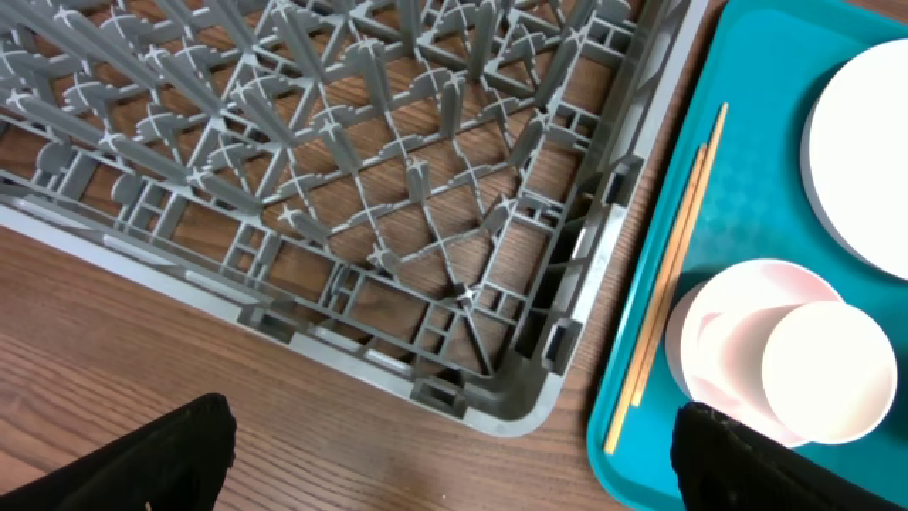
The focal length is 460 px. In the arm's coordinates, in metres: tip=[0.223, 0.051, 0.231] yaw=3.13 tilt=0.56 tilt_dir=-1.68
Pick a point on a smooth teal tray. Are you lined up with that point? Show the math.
Smooth teal tray: pixel (786, 41)
Where the gripper would land: (433, 338)
Error right in the image ≈ 0.278 m
Error up in the image ≈ 0.233 m
Image right, in the arm's axes = (cos(yaw), sin(yaw)) = (cos(3.13), sin(3.13)) = (-1.000, 0.012)
Image up, in the arm's axes = (-sin(yaw), cos(yaw)) = (-0.012, -1.000)
Move = error right · image right + error up · image up = 0.278 · (-1.000, 0.012) + 0.233 · (-0.012, -1.000) = (-0.281, -0.230) m
Goal = tip + move = (0.223, 0.051) + (-0.281, -0.230) = (-0.058, -0.179) m
Distance to move = √((-0.281)² + (-0.230)²) = 0.363 m
Lined up (within 0.02 m)? 0.363 ≥ 0.02, so no
